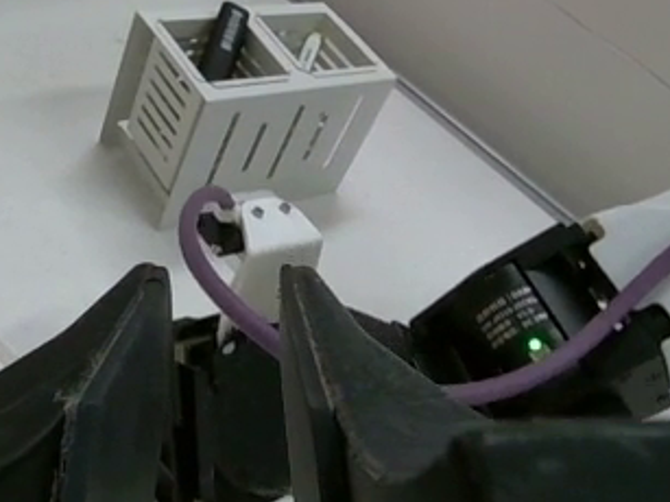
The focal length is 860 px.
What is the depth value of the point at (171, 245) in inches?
Around 25.2 inches.
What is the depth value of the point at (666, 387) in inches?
Around 12.8 inches.
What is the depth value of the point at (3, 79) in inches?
Around 27.4 inches.
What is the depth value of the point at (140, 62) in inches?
Around 24.7 inches.
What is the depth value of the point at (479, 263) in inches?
Around 30.6 inches.
